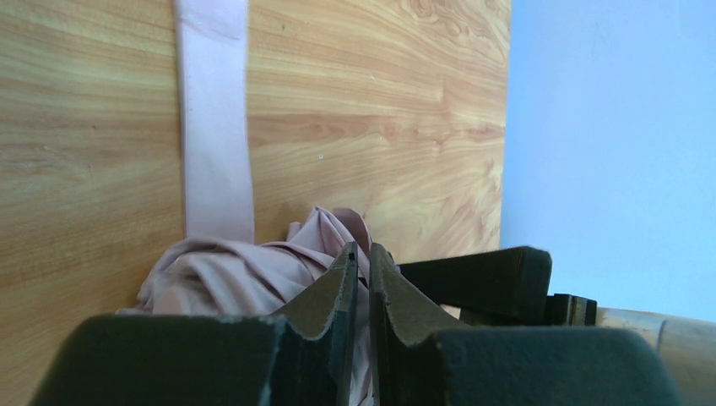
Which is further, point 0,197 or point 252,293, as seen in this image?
point 252,293

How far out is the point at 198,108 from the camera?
13.2cm

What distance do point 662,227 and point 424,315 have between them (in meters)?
0.723

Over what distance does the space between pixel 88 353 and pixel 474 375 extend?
0.110ft

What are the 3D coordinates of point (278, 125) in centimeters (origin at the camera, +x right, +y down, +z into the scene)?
(-4.0, -3.7, 16.7)

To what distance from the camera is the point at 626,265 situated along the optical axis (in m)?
0.648

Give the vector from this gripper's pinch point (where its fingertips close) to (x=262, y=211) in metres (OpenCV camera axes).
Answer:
(-0.044, -0.015, 0.014)

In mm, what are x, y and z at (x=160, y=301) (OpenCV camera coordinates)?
(-66, 31, 118)

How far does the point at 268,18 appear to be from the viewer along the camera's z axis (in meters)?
0.156

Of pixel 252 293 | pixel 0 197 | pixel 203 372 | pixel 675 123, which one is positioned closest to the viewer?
pixel 203 372

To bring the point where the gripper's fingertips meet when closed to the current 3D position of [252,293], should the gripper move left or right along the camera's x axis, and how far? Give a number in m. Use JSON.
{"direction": "left", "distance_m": 0.036}

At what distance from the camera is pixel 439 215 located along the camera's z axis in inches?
14.78

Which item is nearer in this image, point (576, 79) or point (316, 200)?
point (316, 200)

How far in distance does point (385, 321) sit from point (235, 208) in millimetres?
97

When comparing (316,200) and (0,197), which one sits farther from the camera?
(316,200)

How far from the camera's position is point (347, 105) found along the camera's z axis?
215 mm

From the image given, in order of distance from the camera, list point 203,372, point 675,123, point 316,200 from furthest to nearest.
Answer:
point 675,123, point 316,200, point 203,372

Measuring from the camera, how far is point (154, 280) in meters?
0.120

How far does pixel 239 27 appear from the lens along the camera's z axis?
14.4 cm

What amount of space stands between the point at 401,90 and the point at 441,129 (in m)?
0.097

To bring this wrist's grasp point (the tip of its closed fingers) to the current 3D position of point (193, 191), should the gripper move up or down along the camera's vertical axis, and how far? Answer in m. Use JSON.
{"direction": "up", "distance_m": 0.023}

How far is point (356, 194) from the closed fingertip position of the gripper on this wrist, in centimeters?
8.7

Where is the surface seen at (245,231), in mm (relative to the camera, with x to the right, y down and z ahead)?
(-51, 11, 156)

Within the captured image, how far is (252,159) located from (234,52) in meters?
0.042

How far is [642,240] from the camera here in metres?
0.628

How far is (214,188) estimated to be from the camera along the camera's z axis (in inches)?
5.52

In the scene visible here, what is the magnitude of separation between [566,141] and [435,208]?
43.3 centimetres
